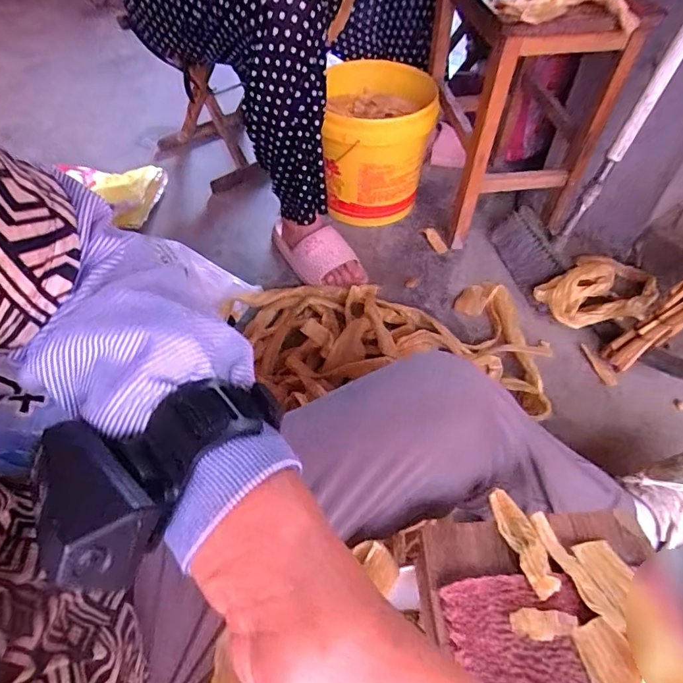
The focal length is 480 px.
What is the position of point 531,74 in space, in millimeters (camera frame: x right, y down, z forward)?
(386, -543, 977)

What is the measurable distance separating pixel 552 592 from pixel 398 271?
0.71 meters

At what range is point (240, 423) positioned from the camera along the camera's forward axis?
0.644ft

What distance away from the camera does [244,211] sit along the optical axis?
3.501ft

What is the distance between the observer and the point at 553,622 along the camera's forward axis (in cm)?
30.1

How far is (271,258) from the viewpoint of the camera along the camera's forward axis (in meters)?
1.00

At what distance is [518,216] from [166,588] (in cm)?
83.3

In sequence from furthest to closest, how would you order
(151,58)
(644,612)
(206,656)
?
(151,58)
(206,656)
(644,612)

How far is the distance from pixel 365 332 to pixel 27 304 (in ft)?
2.08

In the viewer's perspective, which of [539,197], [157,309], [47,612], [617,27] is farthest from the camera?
[539,197]

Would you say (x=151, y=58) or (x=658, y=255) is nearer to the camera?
(x=658, y=255)

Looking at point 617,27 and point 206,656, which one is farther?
point 617,27

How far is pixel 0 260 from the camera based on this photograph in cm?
19.2

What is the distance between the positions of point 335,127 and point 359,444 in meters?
0.67

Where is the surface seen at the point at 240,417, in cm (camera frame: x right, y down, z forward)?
(-4.2, 3.1, 19.8)

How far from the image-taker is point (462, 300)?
0.89m

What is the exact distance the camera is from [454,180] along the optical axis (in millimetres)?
1156

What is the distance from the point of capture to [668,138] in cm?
80.9

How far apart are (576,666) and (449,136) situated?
1.05m

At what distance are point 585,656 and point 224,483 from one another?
25.3cm

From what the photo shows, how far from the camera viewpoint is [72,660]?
24.8 centimetres

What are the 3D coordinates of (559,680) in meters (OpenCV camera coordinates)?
(0.125, 0.195, 0.285)

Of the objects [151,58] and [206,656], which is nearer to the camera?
[206,656]
